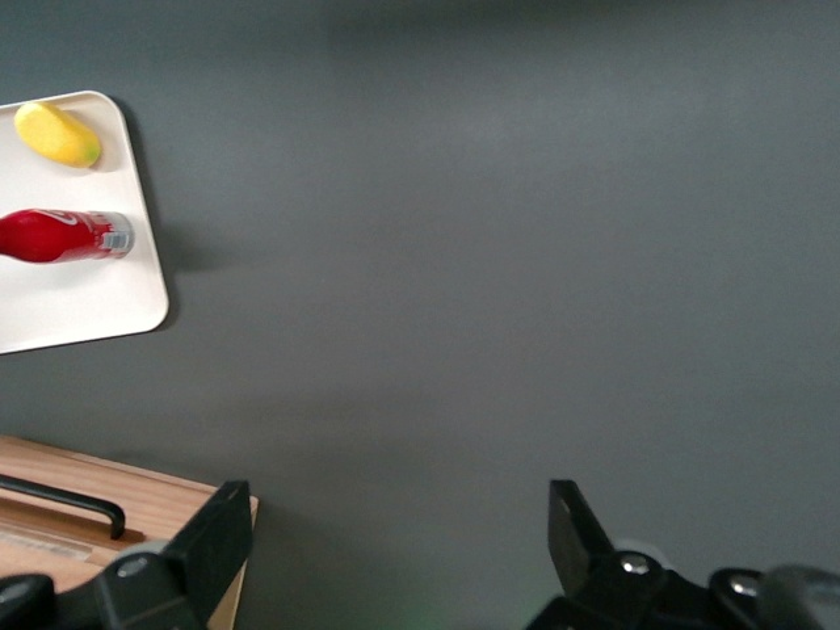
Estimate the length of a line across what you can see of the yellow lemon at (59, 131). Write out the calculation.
True size: about 5.3 cm
Endpoints: (45, 157), (69, 113)
Size in the image = sqrt((69 - 45)^2 + (157 - 113)^2) = 50 px
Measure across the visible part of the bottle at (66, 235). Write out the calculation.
True size: about 4.7 cm
Endpoints: (66, 211), (66, 260)
Size in the image = 260 - 211 = 49 px
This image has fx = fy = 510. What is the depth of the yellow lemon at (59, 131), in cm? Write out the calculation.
Depth = focal length * true size / size in the image = 510 * 5.3 / 50 = 54.1 cm
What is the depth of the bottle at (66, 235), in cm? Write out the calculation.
Depth = focal length * true size / size in the image = 510 * 4.7 / 49 = 48.9 cm
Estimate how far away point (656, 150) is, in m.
0.549
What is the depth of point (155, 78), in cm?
54.8
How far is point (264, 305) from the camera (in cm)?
58.8
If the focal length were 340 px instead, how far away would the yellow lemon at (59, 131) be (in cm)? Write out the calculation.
Depth = focal length * true size / size in the image = 340 * 5.3 / 50 = 36.0 cm
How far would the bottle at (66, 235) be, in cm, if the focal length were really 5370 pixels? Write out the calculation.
Depth = focal length * true size / size in the image = 5370 * 4.7 / 49 = 515.1 cm
